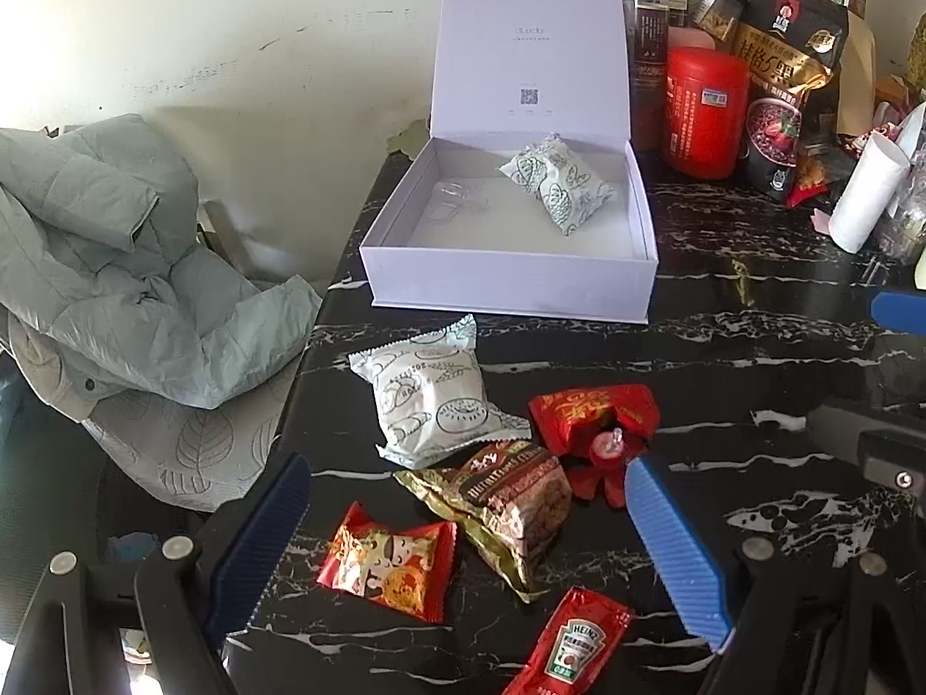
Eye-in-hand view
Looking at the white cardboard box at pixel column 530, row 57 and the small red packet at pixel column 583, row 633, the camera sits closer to the small red packet.
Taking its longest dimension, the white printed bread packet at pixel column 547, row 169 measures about 3.6 inches.
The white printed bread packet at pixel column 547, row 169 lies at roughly 16.0 inches from the camera.
